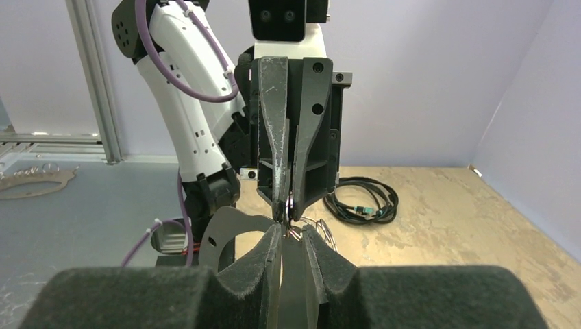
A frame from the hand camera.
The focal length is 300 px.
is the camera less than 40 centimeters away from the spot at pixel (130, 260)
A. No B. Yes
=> A
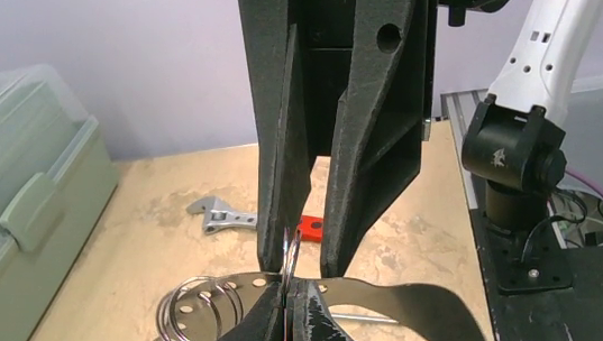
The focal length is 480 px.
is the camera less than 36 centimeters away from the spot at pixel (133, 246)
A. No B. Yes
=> A
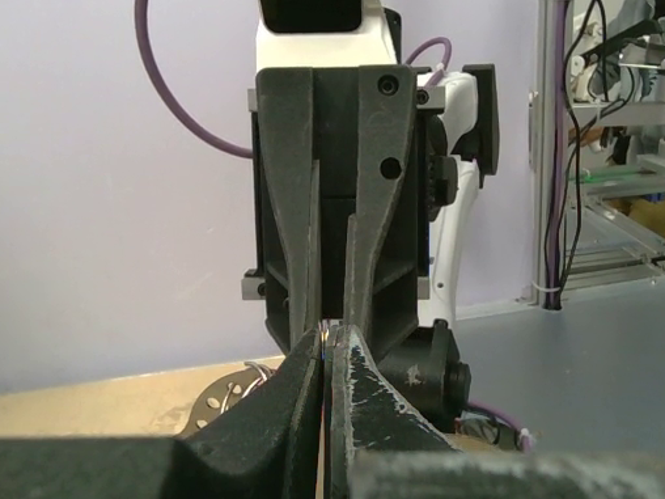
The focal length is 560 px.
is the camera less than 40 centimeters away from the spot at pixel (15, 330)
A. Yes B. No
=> B
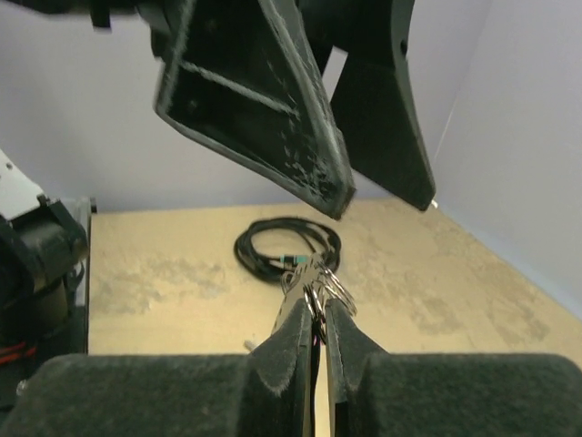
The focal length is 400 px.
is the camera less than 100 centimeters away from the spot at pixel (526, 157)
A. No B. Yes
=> B
